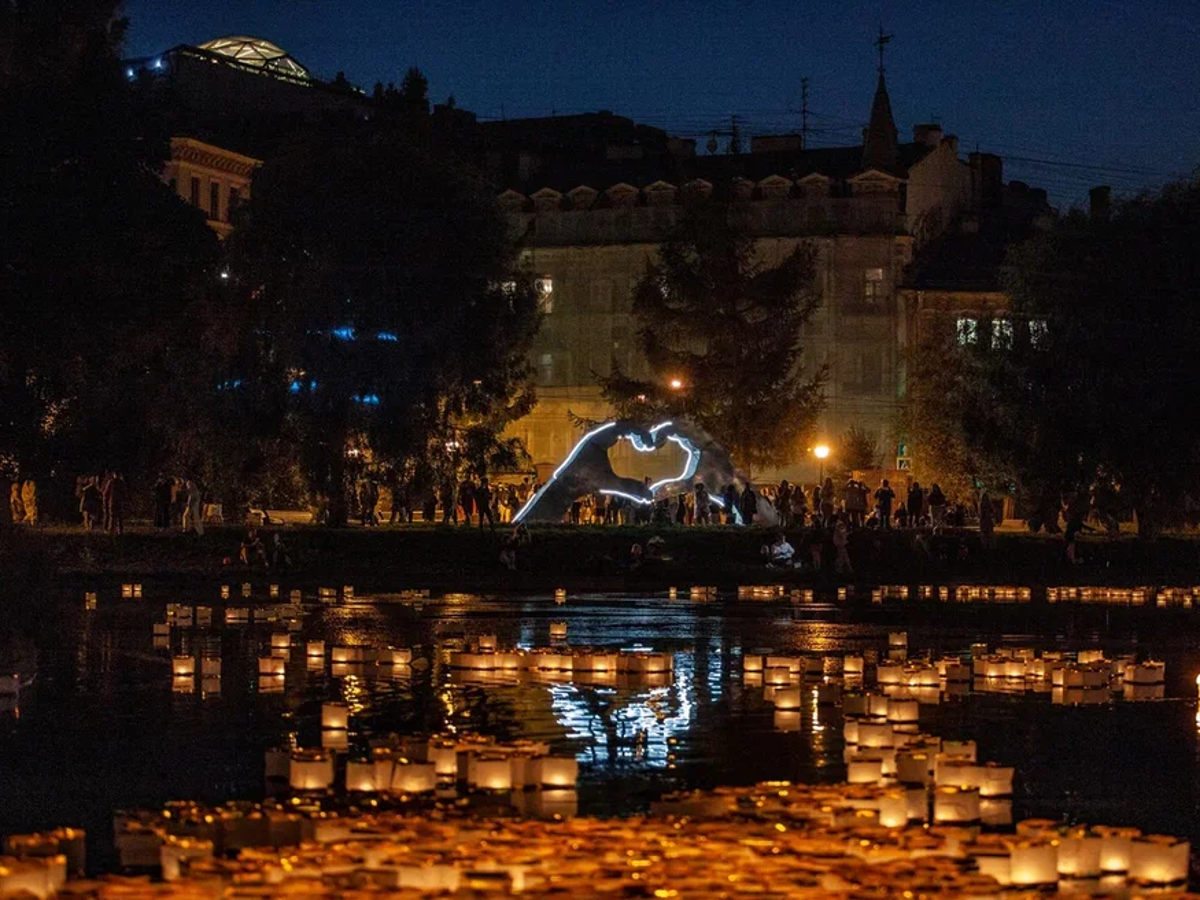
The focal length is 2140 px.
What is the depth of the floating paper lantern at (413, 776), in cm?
1398.4
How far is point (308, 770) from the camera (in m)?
14.195
